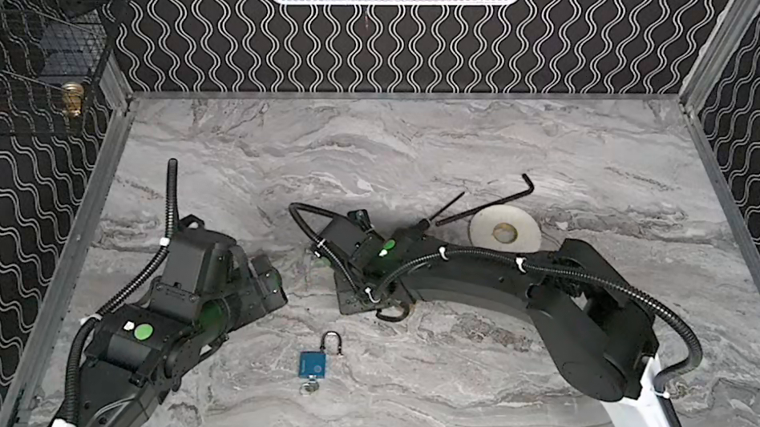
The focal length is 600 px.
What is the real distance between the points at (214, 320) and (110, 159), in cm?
64.2
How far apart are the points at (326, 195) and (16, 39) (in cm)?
55.0
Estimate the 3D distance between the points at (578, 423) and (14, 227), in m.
0.876
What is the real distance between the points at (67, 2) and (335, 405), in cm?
73.8
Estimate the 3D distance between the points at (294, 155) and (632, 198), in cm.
62.0
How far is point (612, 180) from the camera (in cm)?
109.6
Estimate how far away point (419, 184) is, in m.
1.089
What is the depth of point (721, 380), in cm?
86.7
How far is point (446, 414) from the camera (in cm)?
83.9
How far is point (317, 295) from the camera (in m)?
0.954
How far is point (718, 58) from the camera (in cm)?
115.1
